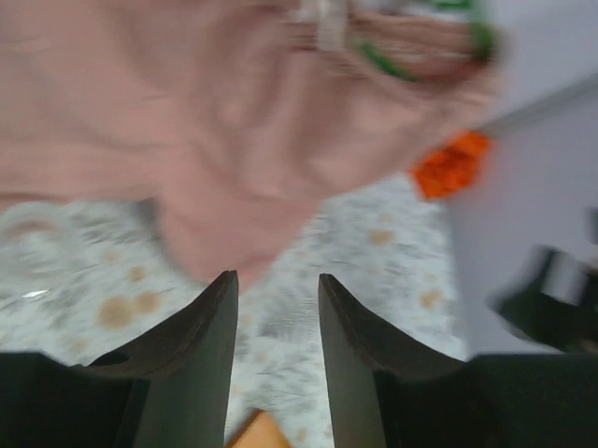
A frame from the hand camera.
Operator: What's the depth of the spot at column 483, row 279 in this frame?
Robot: ~0.953 meters
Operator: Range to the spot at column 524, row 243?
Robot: ~0.889 meters
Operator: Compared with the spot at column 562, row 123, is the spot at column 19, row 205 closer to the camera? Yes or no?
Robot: yes
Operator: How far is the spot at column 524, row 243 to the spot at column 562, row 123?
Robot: ~0.260 meters
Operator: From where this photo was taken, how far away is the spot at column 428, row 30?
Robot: ~0.313 meters
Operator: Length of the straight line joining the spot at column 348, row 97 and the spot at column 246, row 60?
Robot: ~0.094 meters
